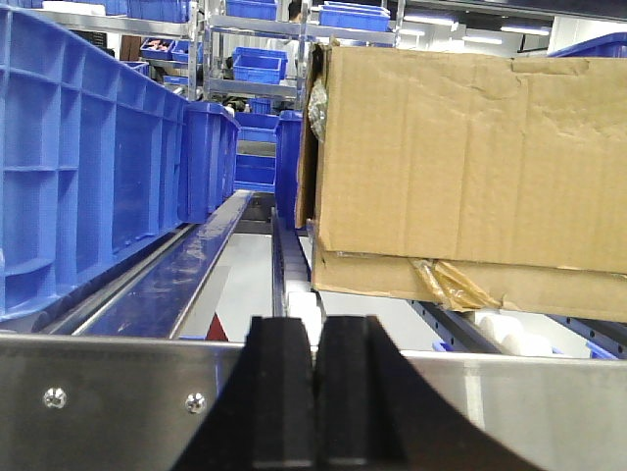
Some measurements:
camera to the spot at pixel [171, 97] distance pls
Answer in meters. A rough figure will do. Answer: 0.51
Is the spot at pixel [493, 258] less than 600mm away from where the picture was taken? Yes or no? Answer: Yes.
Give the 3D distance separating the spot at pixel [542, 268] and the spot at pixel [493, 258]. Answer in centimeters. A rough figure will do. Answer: 4
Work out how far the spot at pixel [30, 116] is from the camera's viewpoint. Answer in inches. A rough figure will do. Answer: 10
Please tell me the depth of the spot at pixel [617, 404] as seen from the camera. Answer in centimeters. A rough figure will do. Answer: 23
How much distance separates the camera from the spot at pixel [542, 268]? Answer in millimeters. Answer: 370
